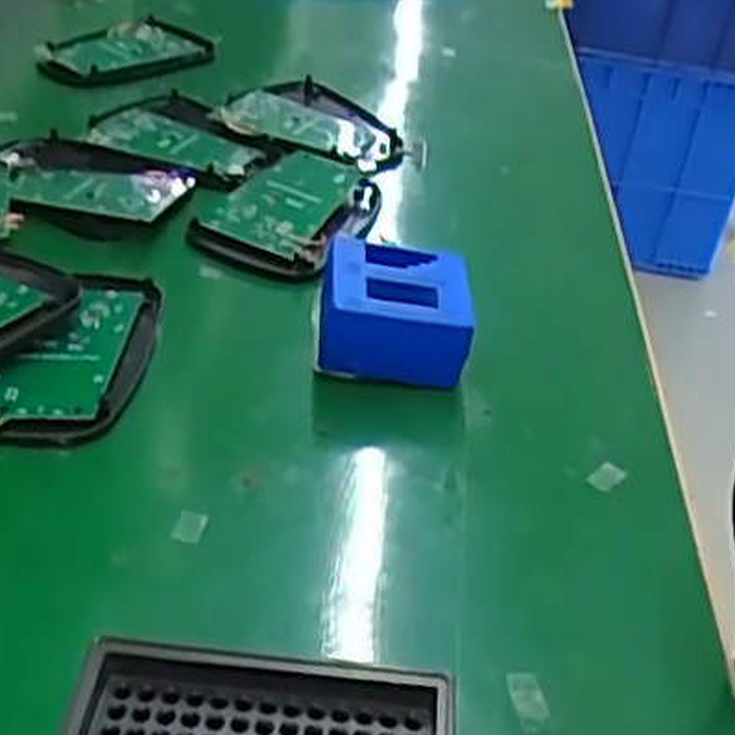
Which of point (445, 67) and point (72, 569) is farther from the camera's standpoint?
point (445, 67)

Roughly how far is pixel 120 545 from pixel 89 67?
0.348 metres

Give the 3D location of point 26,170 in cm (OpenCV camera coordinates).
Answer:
(-15.4, -8.9, 50.1)

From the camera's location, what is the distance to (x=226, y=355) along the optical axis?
411 mm

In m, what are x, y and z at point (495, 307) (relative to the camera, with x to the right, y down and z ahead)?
(0.052, -0.024, 0.442)

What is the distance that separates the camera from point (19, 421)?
1.200 feet

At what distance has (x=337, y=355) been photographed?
398mm

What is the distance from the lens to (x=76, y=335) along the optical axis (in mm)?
406

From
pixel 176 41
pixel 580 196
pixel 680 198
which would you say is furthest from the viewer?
pixel 680 198

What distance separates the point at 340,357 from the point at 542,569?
4.20 inches

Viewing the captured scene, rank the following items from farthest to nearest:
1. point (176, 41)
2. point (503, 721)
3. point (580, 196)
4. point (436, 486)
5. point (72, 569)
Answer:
1. point (176, 41)
2. point (580, 196)
3. point (436, 486)
4. point (72, 569)
5. point (503, 721)

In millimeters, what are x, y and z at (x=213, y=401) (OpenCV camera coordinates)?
(-53, 12, 385)

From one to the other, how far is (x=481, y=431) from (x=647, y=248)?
5.325ft

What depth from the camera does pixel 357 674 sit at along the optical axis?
275 mm

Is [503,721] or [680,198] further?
[680,198]

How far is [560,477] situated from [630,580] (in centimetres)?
4.6

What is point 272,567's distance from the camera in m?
0.331

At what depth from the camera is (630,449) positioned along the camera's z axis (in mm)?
384

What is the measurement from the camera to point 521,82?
648 millimetres

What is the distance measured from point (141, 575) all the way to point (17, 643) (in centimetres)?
3.9

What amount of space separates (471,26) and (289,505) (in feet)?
1.440

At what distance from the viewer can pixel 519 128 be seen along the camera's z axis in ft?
1.946

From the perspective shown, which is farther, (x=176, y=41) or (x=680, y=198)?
(x=680, y=198)
